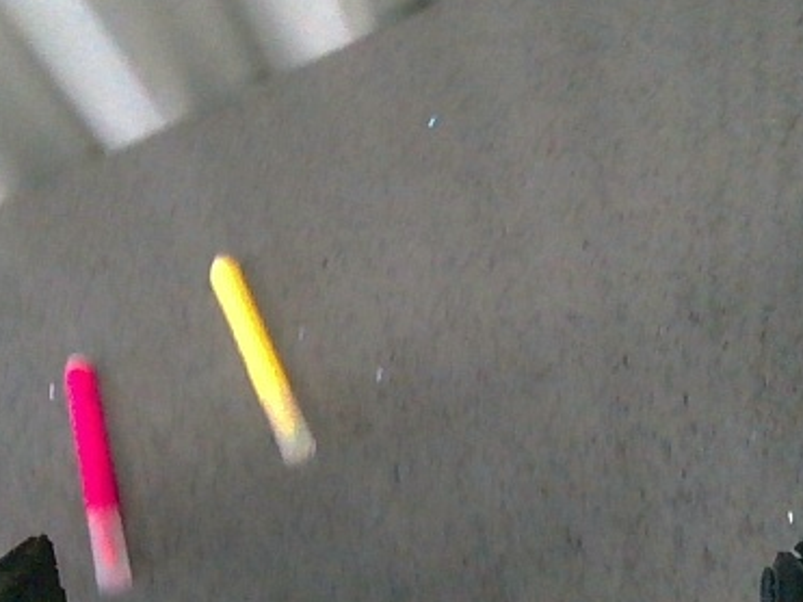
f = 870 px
Question: What left-right shift would put the TCP in line with the pink pen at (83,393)?
Answer: 0.137 metres to the left.

Question: With 0.1 metres more along my pointing direction, would I still be short of the pink pen?
Answer: Yes.

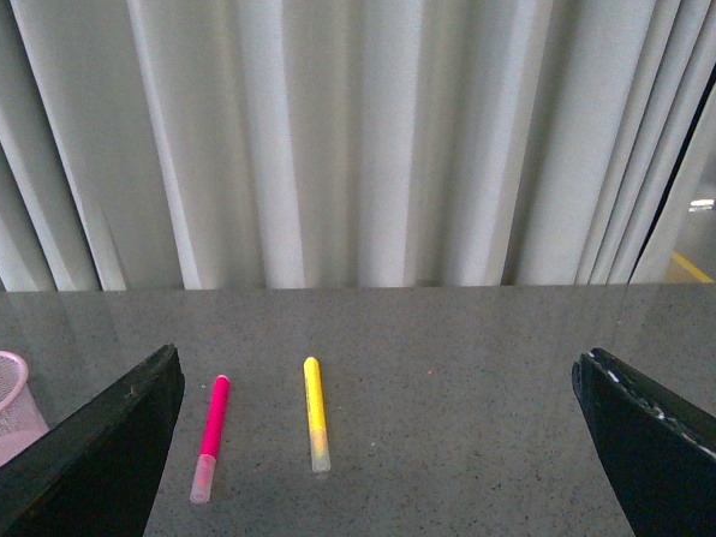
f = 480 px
Question: What left-right shift would put the TCP in line with the pink pen?
Answer: 0.117 metres to the left.

Question: With 0.3 metres more along my pointing direction, would I still be short of the pink pen?
Answer: No.

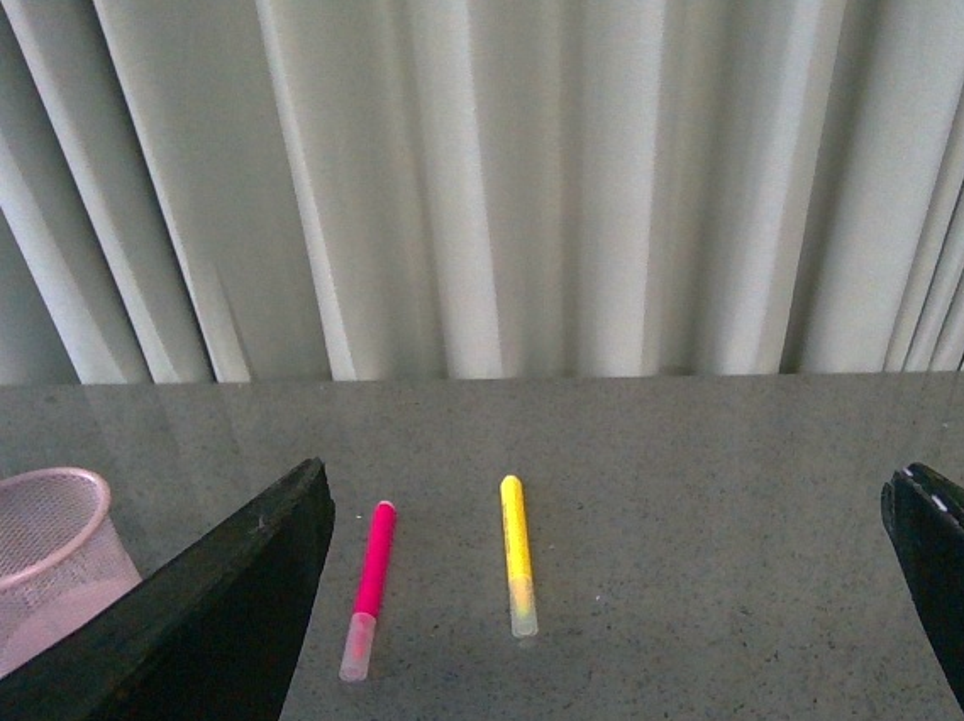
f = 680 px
Question: What left-right shift would put the TCP in line with the pink pen?
Answer: 0.119 metres to the left.

Question: With 0.09 metres more along my pointing direction, would I still be short of the pink pen?
Answer: Yes.

